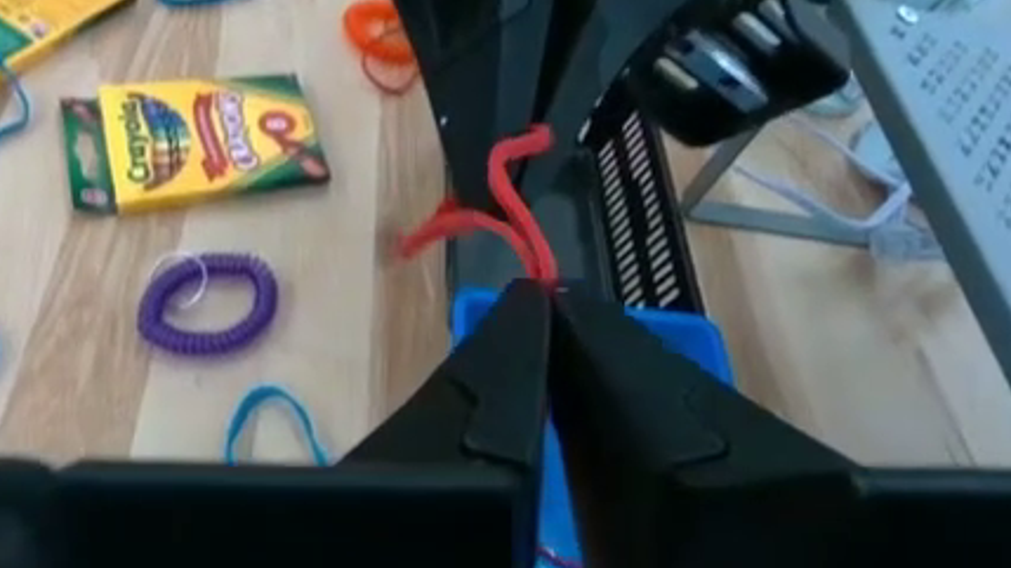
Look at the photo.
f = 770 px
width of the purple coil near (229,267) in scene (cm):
5.4
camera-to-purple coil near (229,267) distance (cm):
33.4
